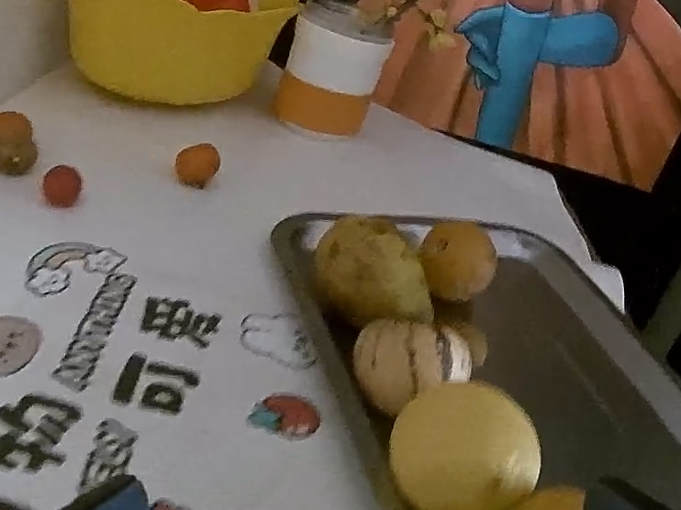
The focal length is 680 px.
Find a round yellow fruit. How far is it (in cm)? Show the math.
Position in the image: (463, 444)
Edges: (401, 495), (522, 409)
Size in pixels = sqrt((522 - 401)**2 + (495 - 409)**2) = 148 px
Actual size ~ 5.4 cm
Depth = focal length * actual size / size in pixels = 680 * 5.4 / 148 = 24.8 cm
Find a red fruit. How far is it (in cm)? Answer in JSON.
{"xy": [61, 183], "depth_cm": 35.3}
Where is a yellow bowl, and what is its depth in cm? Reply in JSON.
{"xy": [148, 47], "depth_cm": 45.1}
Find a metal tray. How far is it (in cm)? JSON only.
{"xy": [607, 411], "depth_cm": 34.7}
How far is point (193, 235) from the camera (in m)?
0.38
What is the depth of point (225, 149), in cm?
48.5
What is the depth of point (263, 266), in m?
0.37
